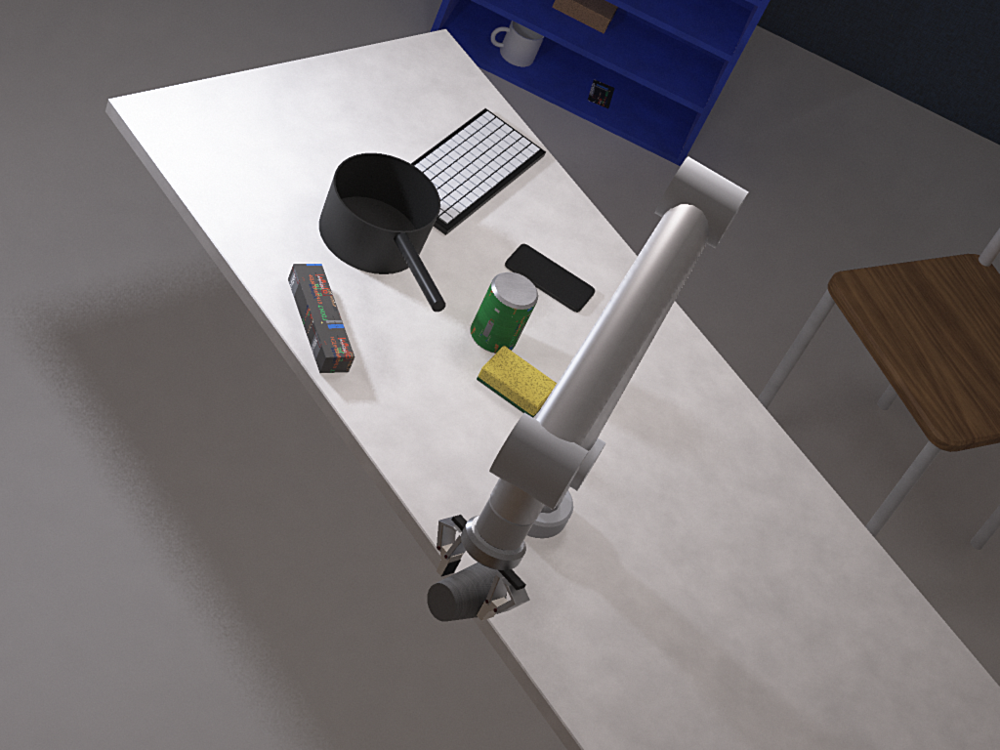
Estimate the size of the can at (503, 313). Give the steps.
True size ~ 12.6 cm
Opposite edges: (485, 350), (522, 275)
Apparent size = sqrt((522 - 485)**2 + (350 - 275)**2) = 84 px
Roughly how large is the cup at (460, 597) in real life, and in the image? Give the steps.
True size ~ 7.9 cm
Opposite edges: (431, 612), (491, 582)
Apparent size = sqrt((491 - 431)**2 + (612 - 582)**2) = 67 px
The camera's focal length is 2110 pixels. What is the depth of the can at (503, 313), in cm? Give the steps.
Depth = focal length * true size / apparent size = 2110 * 12.6 / 84 = 316.5 cm
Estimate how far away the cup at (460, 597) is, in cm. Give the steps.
Depth = focal length * true size / apparent size = 2110 * 7.9 / 67 = 248.8 cm
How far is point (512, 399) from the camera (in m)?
3.12
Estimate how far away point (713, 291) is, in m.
4.65
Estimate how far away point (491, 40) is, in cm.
490.4
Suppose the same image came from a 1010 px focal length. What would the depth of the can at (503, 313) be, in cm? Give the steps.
Depth = focal length * true size / apparent size = 1010 * 12.6 / 84 = 151.5 cm
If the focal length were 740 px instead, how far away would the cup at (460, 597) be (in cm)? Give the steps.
Depth = focal length * true size / apparent size = 740 * 7.9 / 67 = 87.3 cm
